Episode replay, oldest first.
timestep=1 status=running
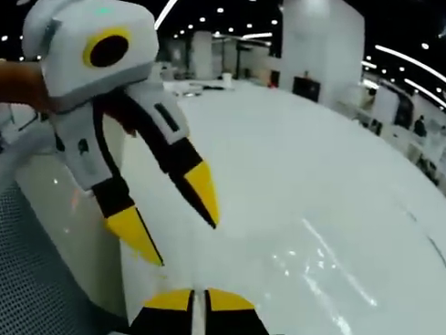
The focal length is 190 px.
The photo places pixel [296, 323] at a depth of 13.1 centimeters.
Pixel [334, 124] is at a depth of 63.1 centimeters.
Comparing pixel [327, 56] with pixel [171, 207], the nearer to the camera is pixel [171, 207].
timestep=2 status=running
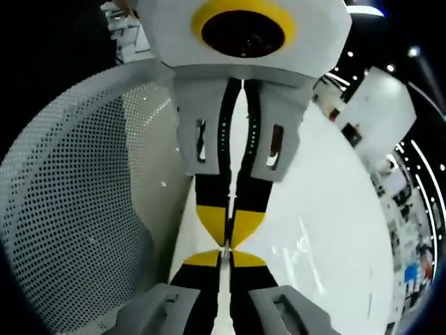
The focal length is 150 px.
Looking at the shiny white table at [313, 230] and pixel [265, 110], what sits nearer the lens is pixel [265, 110].
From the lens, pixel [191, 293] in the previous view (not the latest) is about 8.8 centimeters away.
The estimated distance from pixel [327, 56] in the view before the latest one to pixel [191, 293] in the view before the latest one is 248.3 centimeters.
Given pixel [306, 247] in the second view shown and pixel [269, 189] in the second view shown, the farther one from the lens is pixel [306, 247] in the second view shown.
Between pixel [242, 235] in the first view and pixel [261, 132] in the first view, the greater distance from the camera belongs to pixel [261, 132] in the first view.
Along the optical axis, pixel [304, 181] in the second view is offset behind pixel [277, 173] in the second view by 20.6 centimeters.
